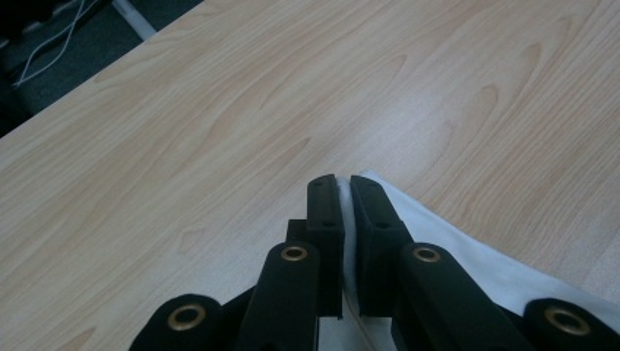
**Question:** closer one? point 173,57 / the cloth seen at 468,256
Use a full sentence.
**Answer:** Comparing how far point 173,57 and the cloth seen at 468,256 are from the camera, the nearer is the cloth seen at 468,256.

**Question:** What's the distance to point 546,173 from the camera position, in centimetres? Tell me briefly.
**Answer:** The camera is separated from point 546,173 by 18.5cm.

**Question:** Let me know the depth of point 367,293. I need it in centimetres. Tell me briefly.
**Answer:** Measured from the camera, point 367,293 is 7.8cm away.

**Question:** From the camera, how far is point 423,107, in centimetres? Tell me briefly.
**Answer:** Along the camera's viewing axis, point 423,107 is 21.6cm out.

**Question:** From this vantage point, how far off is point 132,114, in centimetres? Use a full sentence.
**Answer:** Relative to the camera, point 132,114 sits at a depth of 25.5cm.

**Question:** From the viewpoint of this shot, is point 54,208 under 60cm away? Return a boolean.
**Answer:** true

